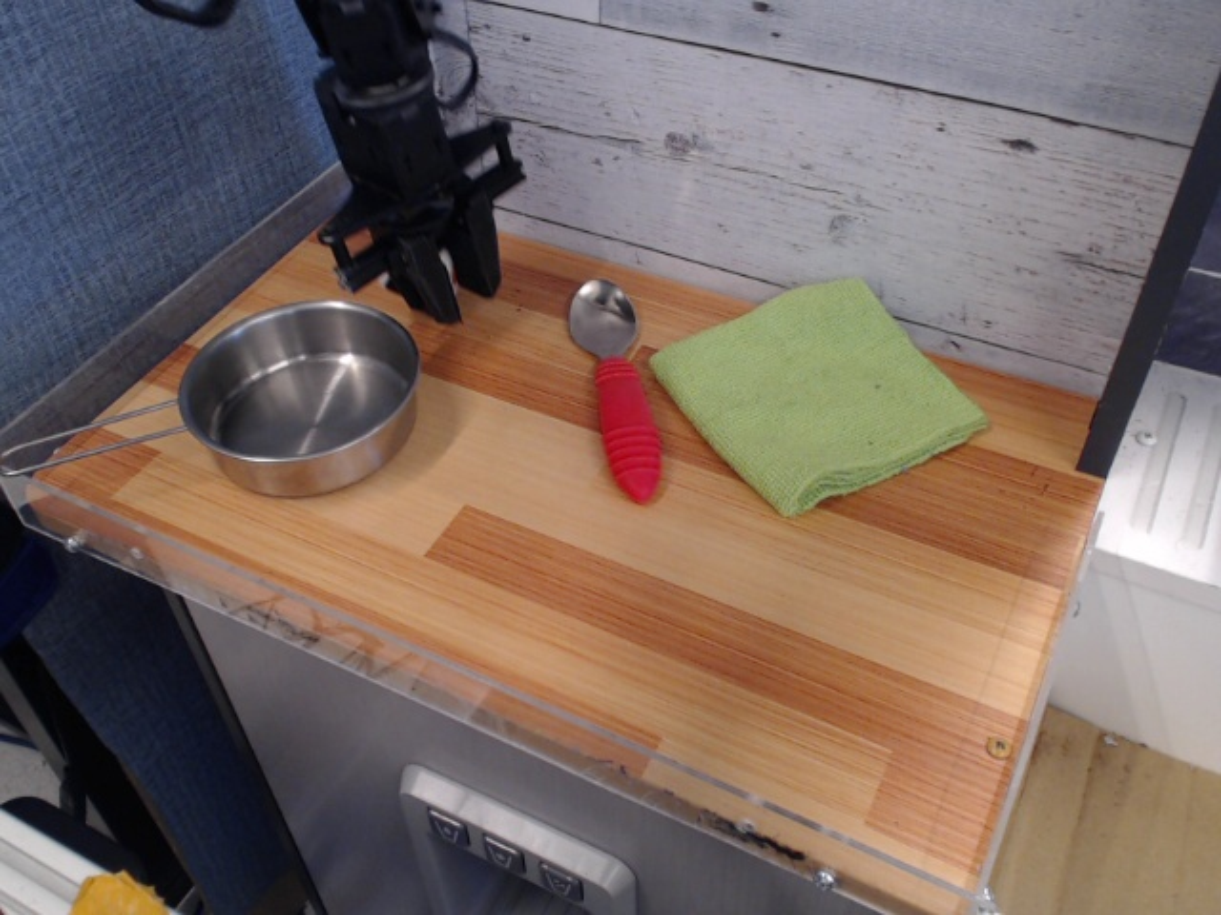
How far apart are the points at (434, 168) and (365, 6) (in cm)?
7.2
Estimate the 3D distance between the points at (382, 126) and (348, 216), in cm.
4.1
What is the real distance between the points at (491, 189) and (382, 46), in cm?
9.1
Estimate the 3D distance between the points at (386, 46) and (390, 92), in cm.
1.7
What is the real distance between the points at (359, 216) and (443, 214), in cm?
4.2
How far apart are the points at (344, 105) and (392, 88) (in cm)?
2.1
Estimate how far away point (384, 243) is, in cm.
48.8
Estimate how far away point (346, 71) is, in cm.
44.4
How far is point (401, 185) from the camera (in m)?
0.47
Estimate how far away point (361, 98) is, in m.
0.45
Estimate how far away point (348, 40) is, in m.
0.43
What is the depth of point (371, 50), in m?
0.44
